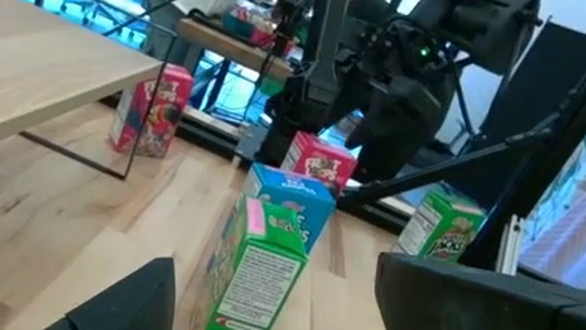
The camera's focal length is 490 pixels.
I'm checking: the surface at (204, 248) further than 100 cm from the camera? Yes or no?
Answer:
no
